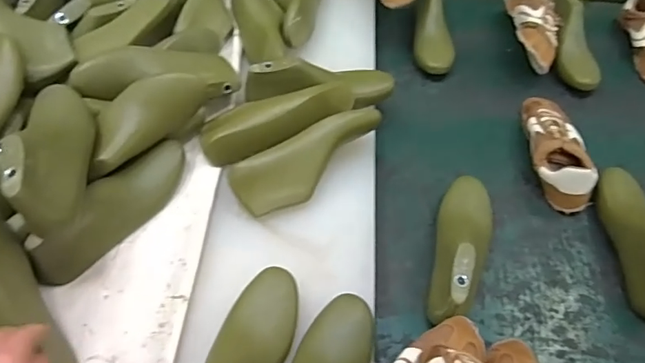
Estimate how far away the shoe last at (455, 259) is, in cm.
67.0
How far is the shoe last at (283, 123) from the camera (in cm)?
73.3
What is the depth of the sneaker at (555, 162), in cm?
79.8
